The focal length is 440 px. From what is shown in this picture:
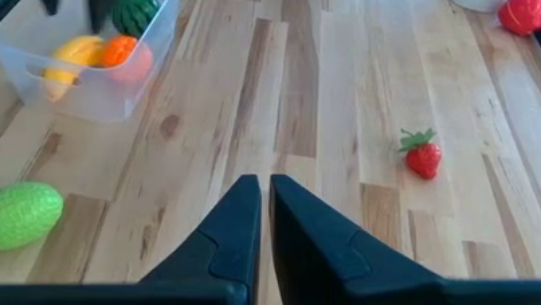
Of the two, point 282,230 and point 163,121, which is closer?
point 282,230

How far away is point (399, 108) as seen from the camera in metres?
0.522

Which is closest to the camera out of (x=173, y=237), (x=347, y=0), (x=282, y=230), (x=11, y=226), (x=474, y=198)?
(x=282, y=230)

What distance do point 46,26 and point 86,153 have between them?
211 millimetres

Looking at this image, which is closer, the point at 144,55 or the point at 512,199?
the point at 144,55

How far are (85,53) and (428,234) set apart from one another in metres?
0.369

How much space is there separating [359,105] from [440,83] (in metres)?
0.127

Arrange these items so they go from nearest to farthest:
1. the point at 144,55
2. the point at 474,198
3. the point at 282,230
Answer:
the point at 282,230
the point at 144,55
the point at 474,198

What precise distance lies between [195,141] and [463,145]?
293 millimetres

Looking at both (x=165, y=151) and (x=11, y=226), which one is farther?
(x=165, y=151)

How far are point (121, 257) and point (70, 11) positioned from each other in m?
0.327

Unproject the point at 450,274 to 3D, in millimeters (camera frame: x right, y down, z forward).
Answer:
(152, 103, 398)

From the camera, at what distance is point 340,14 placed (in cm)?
62.8

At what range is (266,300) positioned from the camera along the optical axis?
35.3 centimetres

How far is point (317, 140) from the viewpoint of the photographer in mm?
467

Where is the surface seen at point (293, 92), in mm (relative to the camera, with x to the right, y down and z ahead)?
(25, -70, 506)

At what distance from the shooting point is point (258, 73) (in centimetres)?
51.8

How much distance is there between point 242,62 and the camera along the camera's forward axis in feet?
1.717

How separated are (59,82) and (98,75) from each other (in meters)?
0.048

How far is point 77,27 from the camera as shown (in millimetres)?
511

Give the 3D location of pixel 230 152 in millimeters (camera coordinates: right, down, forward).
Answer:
(-41, -1, 436)

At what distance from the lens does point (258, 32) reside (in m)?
0.565

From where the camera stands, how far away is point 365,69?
55.7 centimetres
